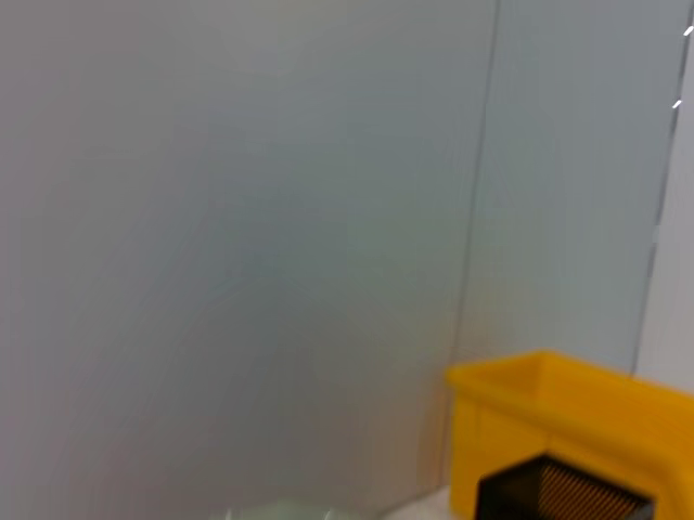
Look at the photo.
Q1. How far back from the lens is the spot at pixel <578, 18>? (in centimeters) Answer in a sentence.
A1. The spot at pixel <578, 18> is at a depth of 62.3 centimetres.

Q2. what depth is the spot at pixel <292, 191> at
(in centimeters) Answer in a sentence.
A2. The camera depth at the spot at pixel <292, 191> is 42.3 centimetres.

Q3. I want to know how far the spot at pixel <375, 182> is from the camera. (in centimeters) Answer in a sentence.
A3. Measured from the camera, the spot at pixel <375, 182> is 47.2 centimetres away.

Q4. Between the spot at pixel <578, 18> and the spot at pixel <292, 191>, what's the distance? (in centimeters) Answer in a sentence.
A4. The real-world distance between the spot at pixel <578, 18> and the spot at pixel <292, 191> is approximately 37.1 centimetres.

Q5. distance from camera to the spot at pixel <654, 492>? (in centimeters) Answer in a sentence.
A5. The camera sees the spot at pixel <654, 492> at a depth of 41.8 centimetres.

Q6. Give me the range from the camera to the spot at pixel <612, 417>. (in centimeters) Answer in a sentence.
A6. From the viewpoint of this photo, the spot at pixel <612, 417> is 56.8 centimetres away.

